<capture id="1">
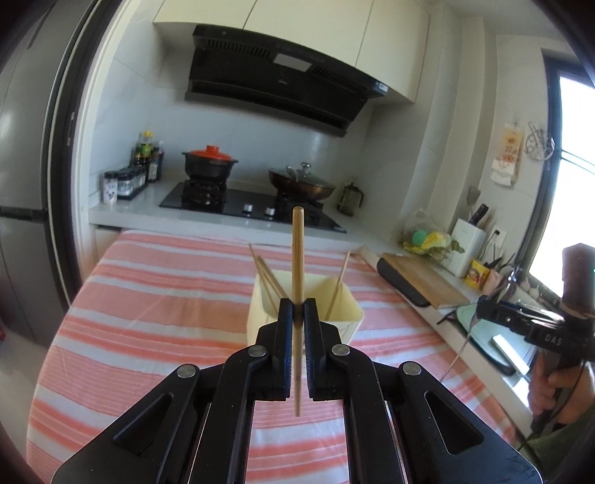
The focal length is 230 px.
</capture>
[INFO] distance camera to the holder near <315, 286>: 16.2 inches
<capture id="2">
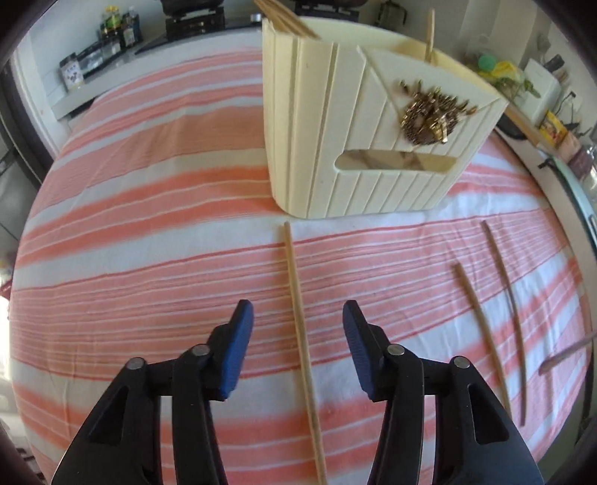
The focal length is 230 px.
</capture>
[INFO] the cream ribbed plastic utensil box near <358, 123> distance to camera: 3.8 inches
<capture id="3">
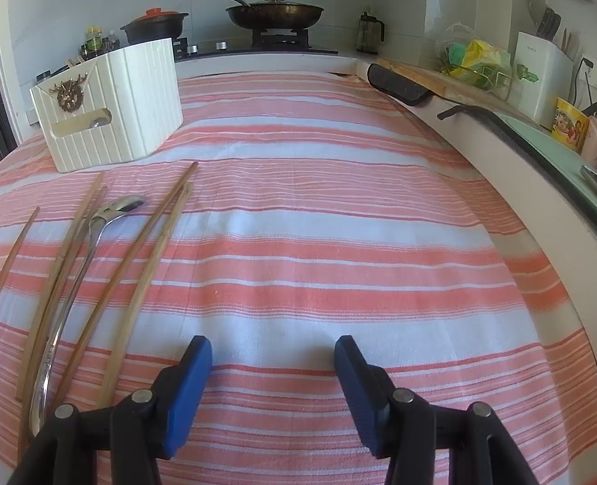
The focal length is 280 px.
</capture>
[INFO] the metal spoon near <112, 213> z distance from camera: 7.0 inches
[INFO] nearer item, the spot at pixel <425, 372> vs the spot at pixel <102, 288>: the spot at pixel <425, 372>
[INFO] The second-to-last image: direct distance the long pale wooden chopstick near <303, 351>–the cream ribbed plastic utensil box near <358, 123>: 4.9 inches
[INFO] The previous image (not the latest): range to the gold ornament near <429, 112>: 3.4 inches
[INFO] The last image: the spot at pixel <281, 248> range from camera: 6.3 inches
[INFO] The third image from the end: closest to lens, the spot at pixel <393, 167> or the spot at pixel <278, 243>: the spot at pixel <278, 243>
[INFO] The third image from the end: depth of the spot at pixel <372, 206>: 46.2 inches
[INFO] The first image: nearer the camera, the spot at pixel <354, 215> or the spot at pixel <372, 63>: the spot at pixel <372, 63>
